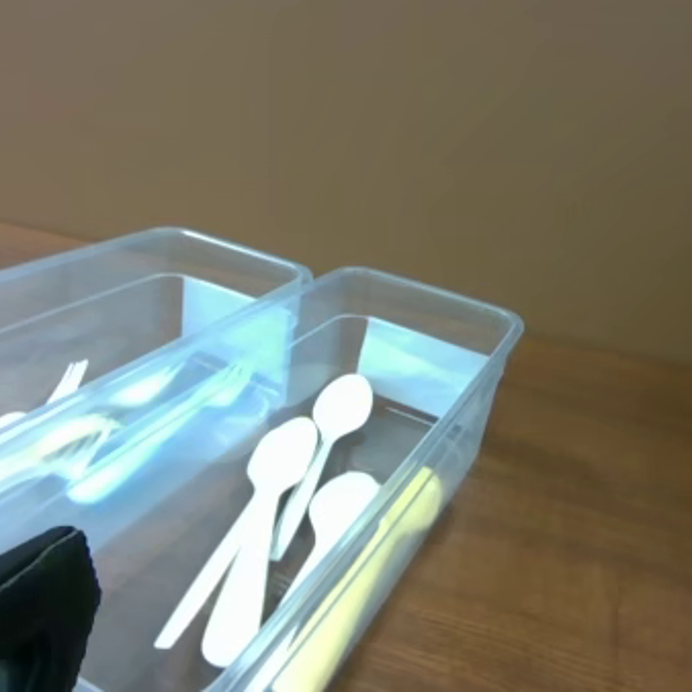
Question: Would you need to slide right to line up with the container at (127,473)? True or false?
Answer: False.

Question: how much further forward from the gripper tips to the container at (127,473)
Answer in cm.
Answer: 20.9 cm.

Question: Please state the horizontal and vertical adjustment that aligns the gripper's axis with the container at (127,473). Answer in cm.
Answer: Left: 15.2 cm, down: 14.6 cm.

